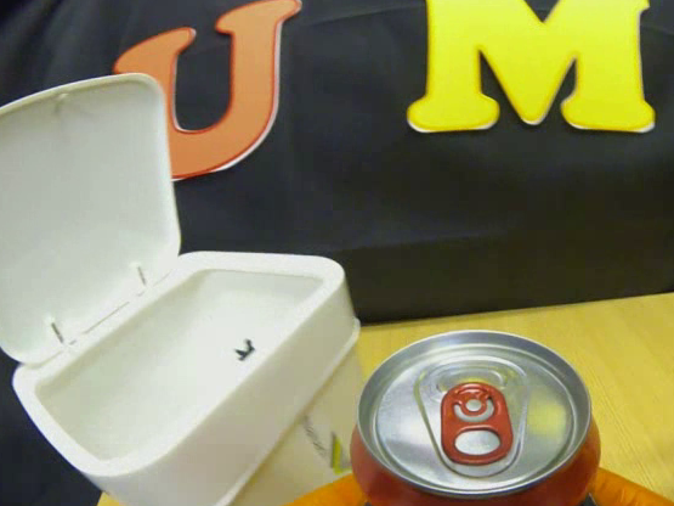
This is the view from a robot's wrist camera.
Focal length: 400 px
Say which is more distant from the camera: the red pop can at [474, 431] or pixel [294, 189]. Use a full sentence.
Between pixel [294, 189] and the red pop can at [474, 431], the one that lies farther from the camera is pixel [294, 189].
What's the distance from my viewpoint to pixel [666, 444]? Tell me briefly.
The distance from the camera to pixel [666, 444] is 25.5 cm.
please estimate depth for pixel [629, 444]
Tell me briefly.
The depth of pixel [629, 444] is 27.8 cm.
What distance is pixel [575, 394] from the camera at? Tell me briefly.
From the lens, pixel [575, 394] is about 8.0 cm away.
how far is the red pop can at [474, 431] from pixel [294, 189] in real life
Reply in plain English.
Straight-line distance, pixel [294, 189] to the red pop can at [474, 431]: 45.7 cm.
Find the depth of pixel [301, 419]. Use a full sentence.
In this image, the depth of pixel [301, 419] is roughly 18.4 cm.
